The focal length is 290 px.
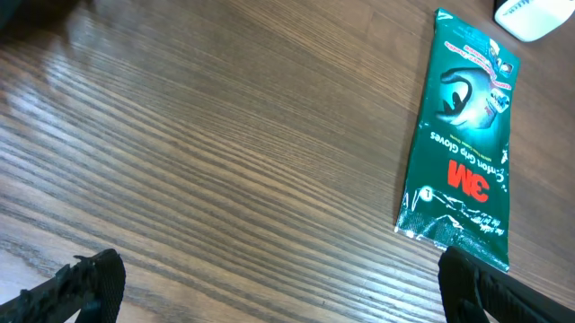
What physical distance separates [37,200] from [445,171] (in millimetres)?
345

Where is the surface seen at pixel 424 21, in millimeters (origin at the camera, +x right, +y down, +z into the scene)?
(173, -179, 367)

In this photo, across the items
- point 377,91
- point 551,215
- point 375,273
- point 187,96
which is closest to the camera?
point 187,96

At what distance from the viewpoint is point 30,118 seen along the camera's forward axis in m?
0.19

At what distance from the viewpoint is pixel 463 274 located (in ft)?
0.26

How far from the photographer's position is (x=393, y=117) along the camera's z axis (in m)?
0.31

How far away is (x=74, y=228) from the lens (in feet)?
0.59

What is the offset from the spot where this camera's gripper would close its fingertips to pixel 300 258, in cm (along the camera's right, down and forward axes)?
(1.1, 4.4, 13.8)

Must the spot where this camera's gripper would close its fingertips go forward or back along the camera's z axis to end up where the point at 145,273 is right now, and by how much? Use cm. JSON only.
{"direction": "forward", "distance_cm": 9.4}

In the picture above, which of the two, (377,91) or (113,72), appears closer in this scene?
(113,72)

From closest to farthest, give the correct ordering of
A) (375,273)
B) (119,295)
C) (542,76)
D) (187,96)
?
(119,295), (187,96), (375,273), (542,76)

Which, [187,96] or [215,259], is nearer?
[215,259]

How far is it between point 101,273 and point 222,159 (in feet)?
0.50

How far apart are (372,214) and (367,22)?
21.4 centimetres

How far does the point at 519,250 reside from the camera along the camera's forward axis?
13.16 inches

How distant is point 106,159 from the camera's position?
0.647 ft

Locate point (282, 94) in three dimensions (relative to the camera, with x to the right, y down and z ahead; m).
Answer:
(-0.005, -0.061, 0.262)

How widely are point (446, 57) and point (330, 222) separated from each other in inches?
10.10

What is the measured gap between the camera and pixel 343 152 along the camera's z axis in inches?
10.73

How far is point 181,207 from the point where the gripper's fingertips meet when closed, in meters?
0.14

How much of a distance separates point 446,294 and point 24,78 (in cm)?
26.2

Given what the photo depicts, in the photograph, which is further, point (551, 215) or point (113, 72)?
point (551, 215)

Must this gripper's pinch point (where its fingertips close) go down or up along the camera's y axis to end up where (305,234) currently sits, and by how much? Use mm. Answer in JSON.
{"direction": "down", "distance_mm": 26}

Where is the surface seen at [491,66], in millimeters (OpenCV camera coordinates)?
(263, -123, 373)

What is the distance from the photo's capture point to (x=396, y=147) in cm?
29.9

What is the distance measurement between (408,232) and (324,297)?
0.11 metres

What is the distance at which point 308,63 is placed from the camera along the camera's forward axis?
11.07 inches
